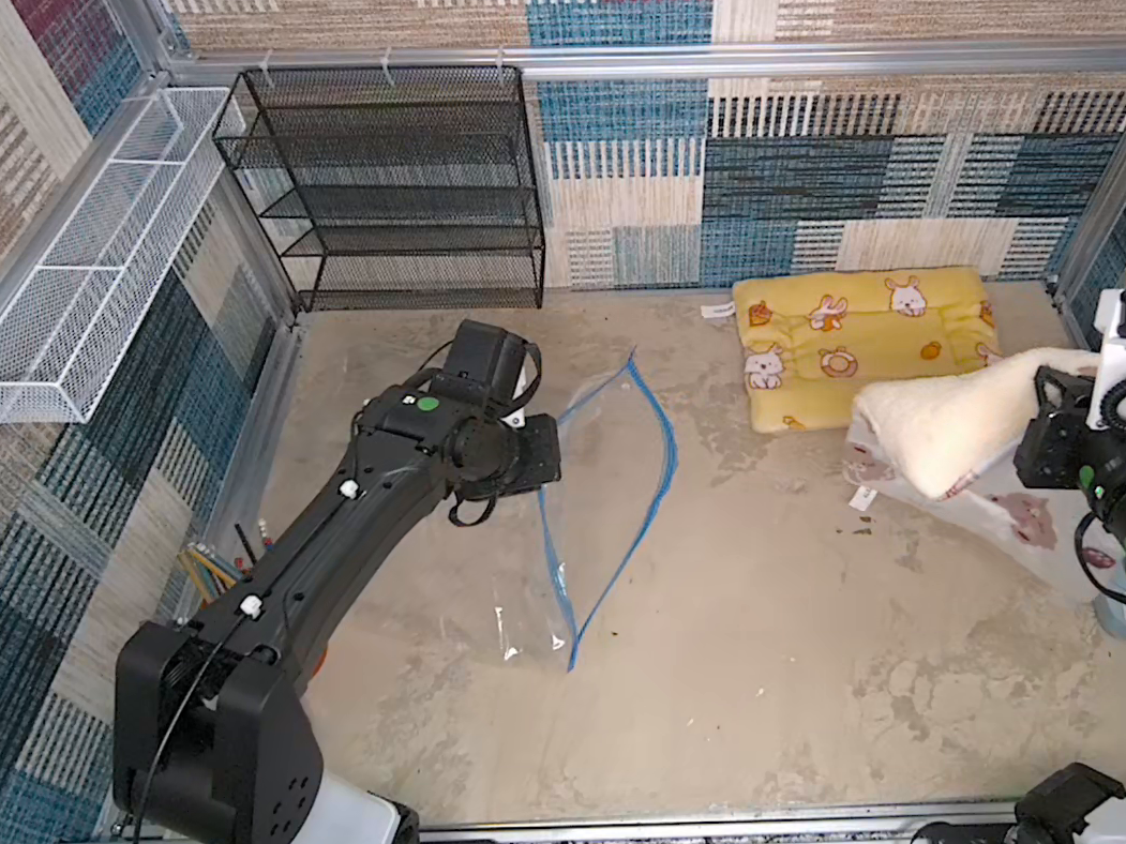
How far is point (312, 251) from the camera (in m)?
1.174
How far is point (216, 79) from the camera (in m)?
0.940
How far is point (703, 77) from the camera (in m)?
1.000
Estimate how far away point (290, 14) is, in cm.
91.3
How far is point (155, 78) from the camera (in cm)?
92.5
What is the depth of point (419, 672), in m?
0.879
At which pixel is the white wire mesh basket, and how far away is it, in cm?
(59, 347), 71.8 cm
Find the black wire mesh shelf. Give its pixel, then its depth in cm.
(379, 189), 110.8 cm
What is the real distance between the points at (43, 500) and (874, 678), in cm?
84.1
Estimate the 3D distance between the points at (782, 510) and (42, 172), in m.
0.854
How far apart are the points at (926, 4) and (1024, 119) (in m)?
0.230
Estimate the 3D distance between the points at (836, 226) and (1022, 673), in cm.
63.4
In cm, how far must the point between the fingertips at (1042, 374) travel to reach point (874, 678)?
41.0
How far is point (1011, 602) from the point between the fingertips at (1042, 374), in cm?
41.0
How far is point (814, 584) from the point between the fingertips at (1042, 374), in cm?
41.4
